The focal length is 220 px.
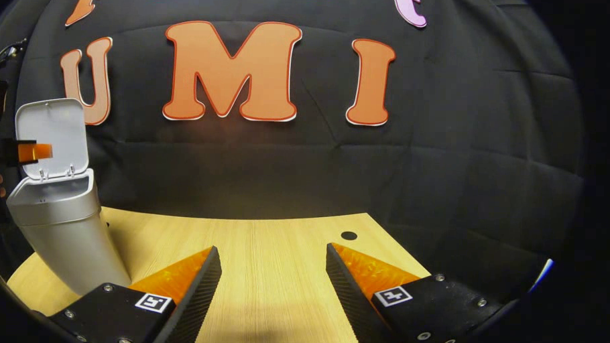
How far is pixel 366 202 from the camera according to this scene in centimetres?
75.7

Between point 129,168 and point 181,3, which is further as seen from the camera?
point 129,168

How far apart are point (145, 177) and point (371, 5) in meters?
0.941

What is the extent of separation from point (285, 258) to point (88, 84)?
0.822 m

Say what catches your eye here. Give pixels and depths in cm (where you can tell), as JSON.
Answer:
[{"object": "light wooden bench", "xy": [263, 256], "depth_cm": 52.5}, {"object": "small white desktop bin", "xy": [59, 221]}]

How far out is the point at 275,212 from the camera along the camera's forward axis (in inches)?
27.11

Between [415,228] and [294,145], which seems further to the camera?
[415,228]

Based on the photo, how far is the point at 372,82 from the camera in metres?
0.555

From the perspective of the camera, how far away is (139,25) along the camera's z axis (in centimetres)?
31.8

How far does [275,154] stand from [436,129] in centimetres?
60.0

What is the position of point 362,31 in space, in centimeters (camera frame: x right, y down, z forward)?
(19.1, -44.4, 48.0)

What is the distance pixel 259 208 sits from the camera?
26.30 inches

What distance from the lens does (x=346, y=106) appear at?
0.572 m

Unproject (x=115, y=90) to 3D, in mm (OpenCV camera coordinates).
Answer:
(-516, -252, 380)

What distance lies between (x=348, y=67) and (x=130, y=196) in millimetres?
829

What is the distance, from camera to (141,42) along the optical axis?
0.346 m

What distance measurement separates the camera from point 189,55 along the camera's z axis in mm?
404

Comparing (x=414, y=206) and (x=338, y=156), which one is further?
(x=414, y=206)
